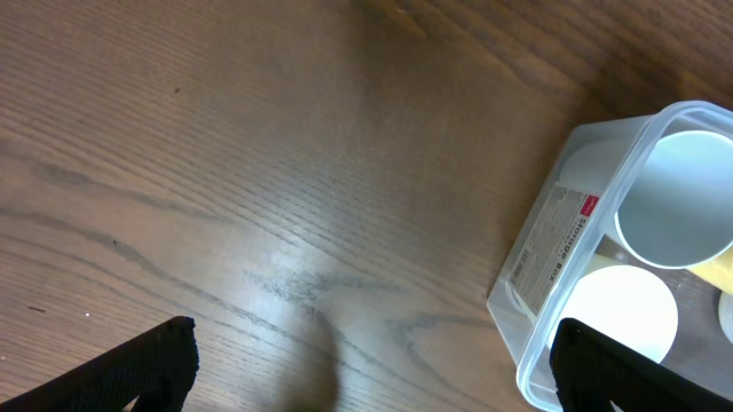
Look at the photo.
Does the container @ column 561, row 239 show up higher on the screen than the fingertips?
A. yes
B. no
A
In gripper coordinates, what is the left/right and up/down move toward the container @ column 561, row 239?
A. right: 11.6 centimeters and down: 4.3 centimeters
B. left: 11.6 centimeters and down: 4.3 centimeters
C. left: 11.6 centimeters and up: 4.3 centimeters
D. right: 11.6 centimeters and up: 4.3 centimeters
A
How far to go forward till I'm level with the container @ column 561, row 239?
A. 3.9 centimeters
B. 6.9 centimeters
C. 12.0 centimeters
C
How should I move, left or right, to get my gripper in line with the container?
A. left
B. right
B
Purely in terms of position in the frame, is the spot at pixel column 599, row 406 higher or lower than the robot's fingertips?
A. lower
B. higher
A
